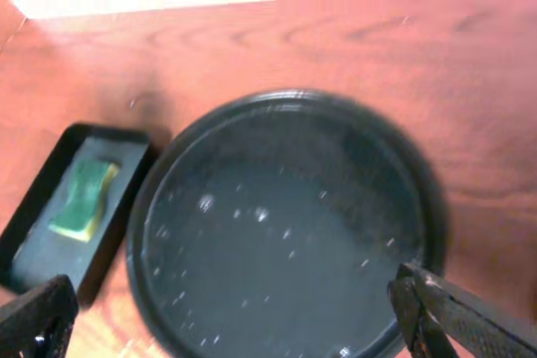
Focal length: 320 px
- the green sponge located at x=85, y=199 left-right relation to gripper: left
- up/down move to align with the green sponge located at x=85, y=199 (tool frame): down 152 millimeters
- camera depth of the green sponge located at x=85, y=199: 469 millimeters
